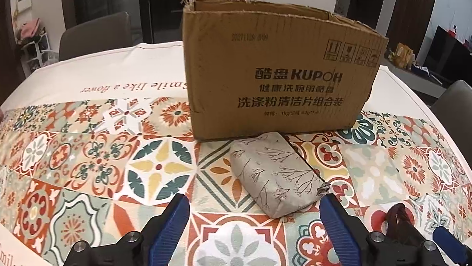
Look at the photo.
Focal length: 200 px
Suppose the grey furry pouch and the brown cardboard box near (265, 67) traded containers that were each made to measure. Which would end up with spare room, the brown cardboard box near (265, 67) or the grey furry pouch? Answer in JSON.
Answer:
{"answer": "the grey furry pouch"}
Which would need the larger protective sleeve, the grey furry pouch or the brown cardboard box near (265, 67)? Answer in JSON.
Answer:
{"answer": "the brown cardboard box"}
